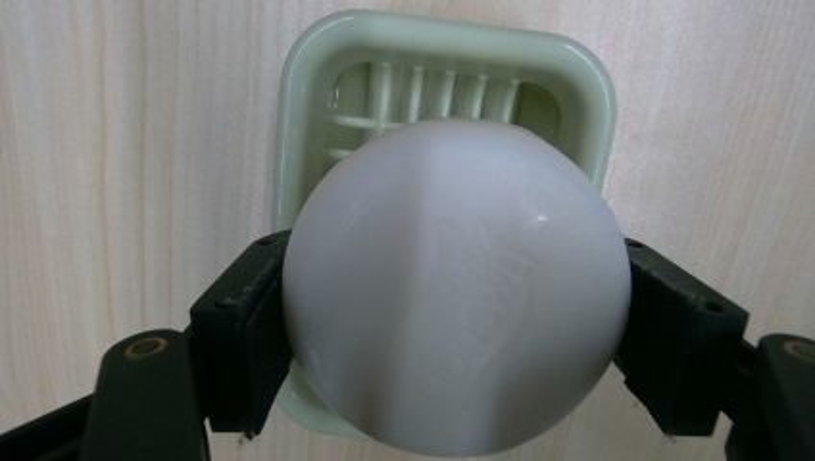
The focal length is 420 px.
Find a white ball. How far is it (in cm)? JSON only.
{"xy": [456, 275], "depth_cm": 6.9}
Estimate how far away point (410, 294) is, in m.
0.070
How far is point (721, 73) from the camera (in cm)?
12.8
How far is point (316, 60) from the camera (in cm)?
10.6
